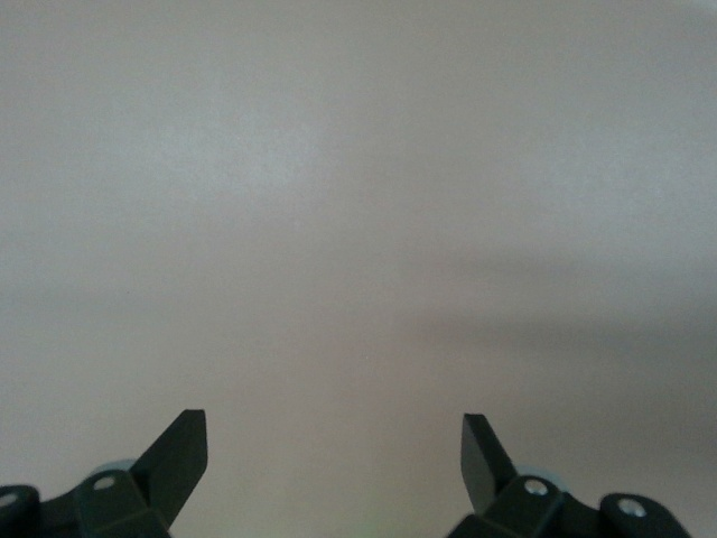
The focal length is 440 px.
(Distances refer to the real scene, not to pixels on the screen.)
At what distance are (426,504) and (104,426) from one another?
496 mm

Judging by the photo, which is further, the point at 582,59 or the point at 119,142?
the point at 119,142

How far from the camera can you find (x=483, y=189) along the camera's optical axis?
575 millimetres

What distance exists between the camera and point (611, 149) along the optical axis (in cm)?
56.0

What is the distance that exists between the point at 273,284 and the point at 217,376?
0.161 m

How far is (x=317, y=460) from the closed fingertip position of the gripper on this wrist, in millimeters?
525

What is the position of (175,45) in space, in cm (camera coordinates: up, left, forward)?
(29.9, 24.5, 56.4)

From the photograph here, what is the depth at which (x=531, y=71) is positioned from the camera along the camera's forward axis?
21.67 inches

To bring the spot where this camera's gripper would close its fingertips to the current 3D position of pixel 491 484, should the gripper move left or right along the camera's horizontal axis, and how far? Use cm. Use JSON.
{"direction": "right", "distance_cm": 4.5}

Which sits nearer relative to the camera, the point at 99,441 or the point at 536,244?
the point at 536,244

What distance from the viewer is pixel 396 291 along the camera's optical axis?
23.59 inches

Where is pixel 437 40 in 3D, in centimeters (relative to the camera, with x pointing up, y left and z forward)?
(29.7, -9.6, 55.0)

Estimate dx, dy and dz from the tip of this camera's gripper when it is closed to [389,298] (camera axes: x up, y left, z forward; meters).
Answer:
(0.028, -0.048, 0.437)

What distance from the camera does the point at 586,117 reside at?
55.6cm

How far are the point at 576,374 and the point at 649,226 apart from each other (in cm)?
22.2

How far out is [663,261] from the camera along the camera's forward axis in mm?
578

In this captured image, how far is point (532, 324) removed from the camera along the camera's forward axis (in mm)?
597

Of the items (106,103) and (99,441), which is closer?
(106,103)

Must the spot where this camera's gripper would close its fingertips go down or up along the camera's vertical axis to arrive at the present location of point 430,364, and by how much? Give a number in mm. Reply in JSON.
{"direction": "down", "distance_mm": 66}

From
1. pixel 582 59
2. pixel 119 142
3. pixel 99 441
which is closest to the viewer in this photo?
pixel 582 59

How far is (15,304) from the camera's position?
625 mm

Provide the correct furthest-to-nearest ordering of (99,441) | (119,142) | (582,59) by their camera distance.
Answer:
1. (99,441)
2. (119,142)
3. (582,59)

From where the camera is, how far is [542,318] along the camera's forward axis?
0.596m

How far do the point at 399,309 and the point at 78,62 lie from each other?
0.542 m

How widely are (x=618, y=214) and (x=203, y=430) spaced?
594mm

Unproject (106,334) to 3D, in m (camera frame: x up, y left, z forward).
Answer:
(-0.088, 0.370, 0.626)

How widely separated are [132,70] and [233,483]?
0.604m
